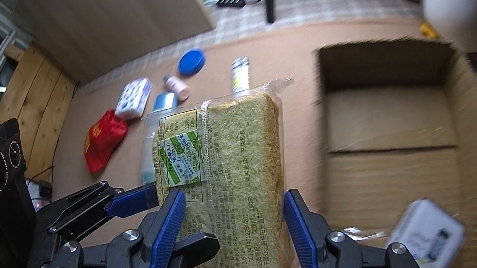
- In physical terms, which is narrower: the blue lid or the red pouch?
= blue lid
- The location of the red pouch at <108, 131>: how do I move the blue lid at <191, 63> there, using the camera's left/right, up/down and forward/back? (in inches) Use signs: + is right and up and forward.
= -6.1, -4.5, 0.1
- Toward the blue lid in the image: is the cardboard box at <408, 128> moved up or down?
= up
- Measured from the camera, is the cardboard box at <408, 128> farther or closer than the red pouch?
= closer
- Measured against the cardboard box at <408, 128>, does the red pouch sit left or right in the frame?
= left
